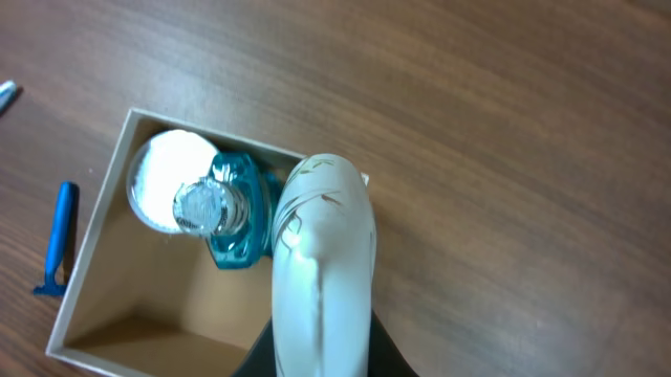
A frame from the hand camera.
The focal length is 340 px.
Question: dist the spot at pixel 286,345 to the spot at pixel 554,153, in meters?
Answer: 0.375 meters

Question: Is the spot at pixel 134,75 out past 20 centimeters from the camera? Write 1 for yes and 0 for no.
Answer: 1

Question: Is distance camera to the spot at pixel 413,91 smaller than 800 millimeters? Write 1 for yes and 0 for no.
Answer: 1

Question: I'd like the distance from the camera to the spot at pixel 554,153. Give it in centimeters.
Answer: 34.7 centimeters

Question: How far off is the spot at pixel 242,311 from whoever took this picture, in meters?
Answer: 0.333 meters

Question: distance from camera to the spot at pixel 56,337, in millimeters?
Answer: 236 millimeters

